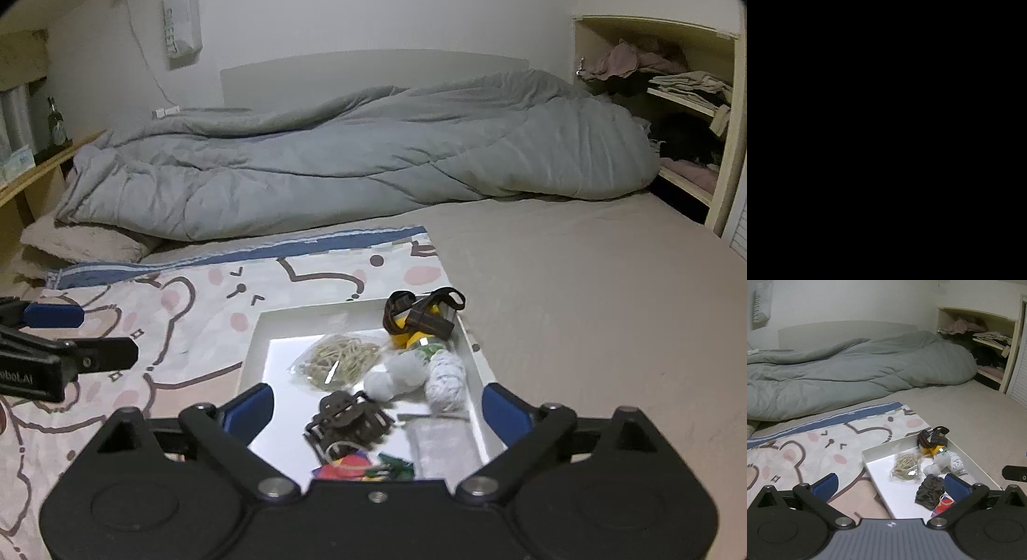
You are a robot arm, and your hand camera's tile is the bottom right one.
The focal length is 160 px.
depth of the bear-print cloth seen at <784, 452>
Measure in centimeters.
43.8 centimeters

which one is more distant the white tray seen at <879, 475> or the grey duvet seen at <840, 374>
the grey duvet

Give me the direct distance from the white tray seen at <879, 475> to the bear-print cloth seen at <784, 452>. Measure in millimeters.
320 millimeters

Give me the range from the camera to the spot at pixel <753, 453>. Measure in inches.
16.2 inches

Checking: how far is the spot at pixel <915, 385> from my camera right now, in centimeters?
94.6 centimeters

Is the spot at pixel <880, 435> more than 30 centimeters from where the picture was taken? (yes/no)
yes

